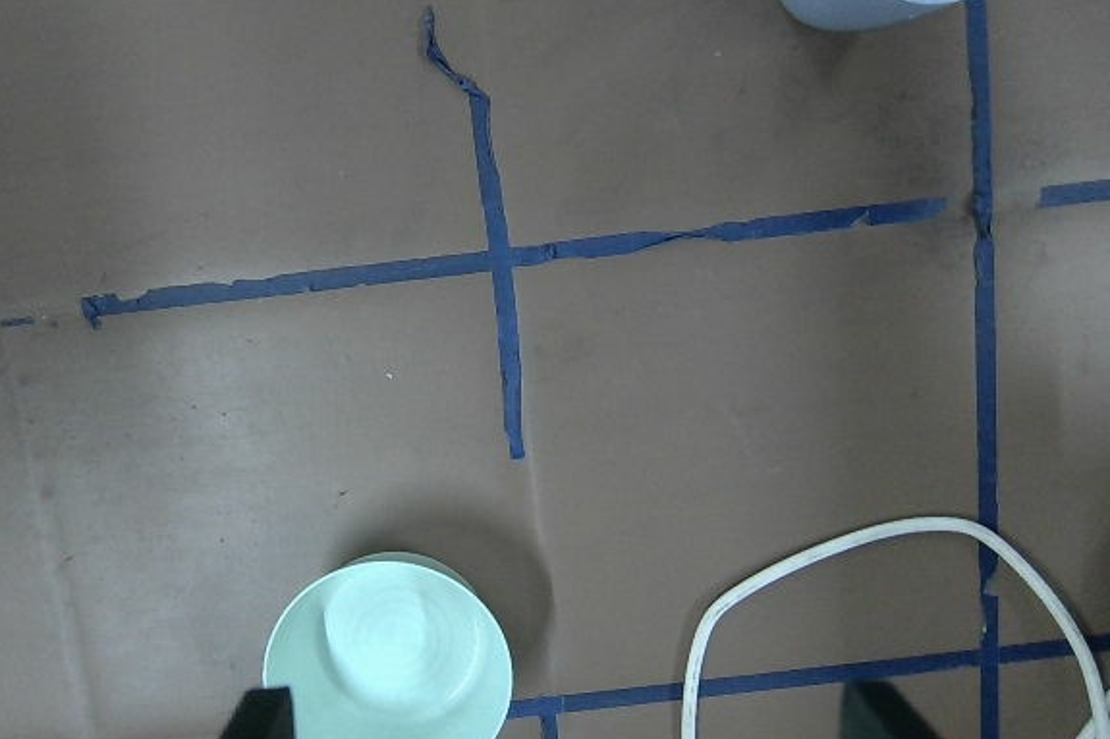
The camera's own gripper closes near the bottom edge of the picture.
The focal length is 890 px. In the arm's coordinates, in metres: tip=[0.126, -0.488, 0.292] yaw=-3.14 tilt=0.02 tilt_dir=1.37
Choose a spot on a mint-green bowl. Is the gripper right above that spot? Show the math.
Mint-green bowl: pixel (387, 674)
Where the gripper would land: (524, 431)
Offset right in the image ≈ -0.073 m
Offset up in the image ≈ -0.129 m
Image right, in the arm's axes = (cos(yaw), sin(yaw)) = (cos(-3.14), sin(-3.14)) = (-1.000, -0.002)
Image up, in the arm's axes = (-sin(yaw), cos(yaw)) = (0.002, -1.000)
Move = offset right × image right + offset up × image up = -0.073 × (-1.000, -0.002) + (-0.129) × (0.002, -1.000) = (0.073, 0.129) m
Goal = tip + move = (0.126, -0.488) + (0.073, 0.129) = (0.199, -0.359) m
Length of the move = √(0.073² + 0.129²) = 0.148 m
Lined up (within 0.02 m)? 0.148 ≥ 0.02, so no
